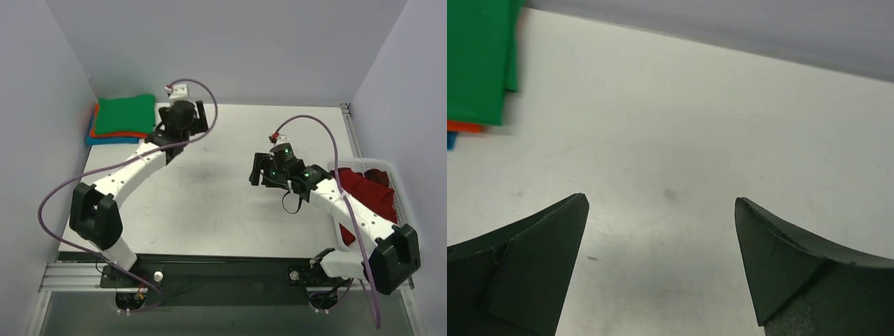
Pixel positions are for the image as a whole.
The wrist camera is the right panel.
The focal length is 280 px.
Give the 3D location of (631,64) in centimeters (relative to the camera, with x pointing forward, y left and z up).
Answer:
(42.1, 5.7, 16.4)

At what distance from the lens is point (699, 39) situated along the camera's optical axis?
0.462m

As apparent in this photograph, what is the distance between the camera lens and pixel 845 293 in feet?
0.182

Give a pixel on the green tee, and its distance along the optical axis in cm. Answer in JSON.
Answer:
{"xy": [478, 59], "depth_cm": 34.0}

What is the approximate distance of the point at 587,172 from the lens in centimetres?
36.8

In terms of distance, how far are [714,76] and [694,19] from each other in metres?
0.092

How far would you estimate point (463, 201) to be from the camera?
334mm

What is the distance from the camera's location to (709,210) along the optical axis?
1.255 feet

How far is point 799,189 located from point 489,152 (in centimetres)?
43.9

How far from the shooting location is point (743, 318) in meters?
0.354

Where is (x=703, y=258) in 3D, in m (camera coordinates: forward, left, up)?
(0.365, -0.046, -0.116)

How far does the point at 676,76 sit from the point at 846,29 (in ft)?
0.892

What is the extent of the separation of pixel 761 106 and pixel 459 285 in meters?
0.445

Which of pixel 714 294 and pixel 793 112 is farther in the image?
pixel 793 112

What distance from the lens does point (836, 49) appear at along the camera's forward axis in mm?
460

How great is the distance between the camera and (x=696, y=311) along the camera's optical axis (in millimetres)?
347

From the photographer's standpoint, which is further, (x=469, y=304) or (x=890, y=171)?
(x=890, y=171)

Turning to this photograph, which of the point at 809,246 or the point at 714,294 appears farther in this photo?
the point at 714,294
